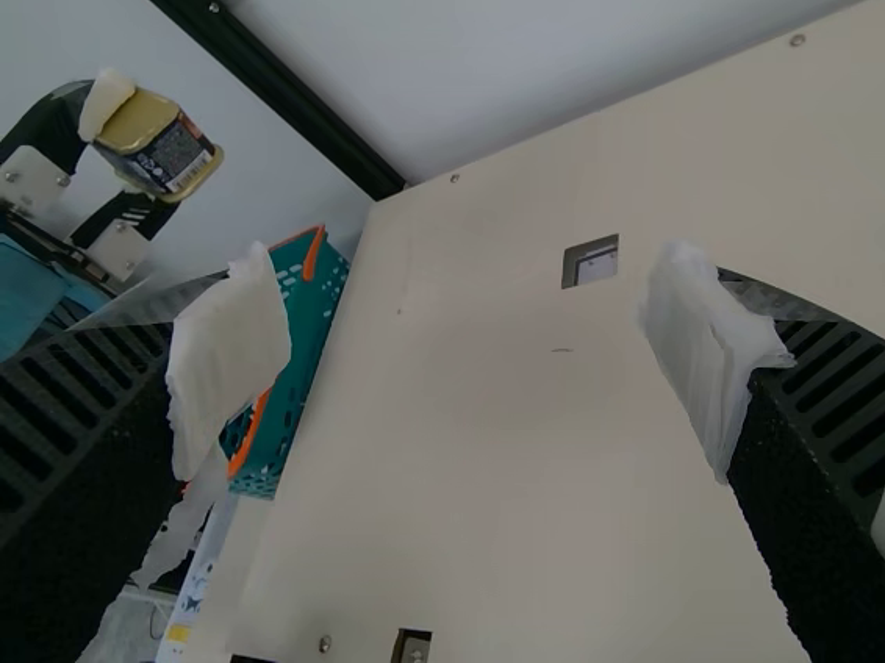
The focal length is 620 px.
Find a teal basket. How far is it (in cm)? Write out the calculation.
Position in the image: (310, 271)
Endpoints: (246, 493), (318, 227)
Span in the image = √((318 − 246)² + (493 − 227)²) = 276 px
Actual span ≈ 36.9 cm
Distance from the camera = focal length × actual span / span in the image = 620 × 36.9 / 276 = 82.9 cm
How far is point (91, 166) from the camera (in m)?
1.029
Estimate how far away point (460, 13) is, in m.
0.706
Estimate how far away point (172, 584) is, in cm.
139.1
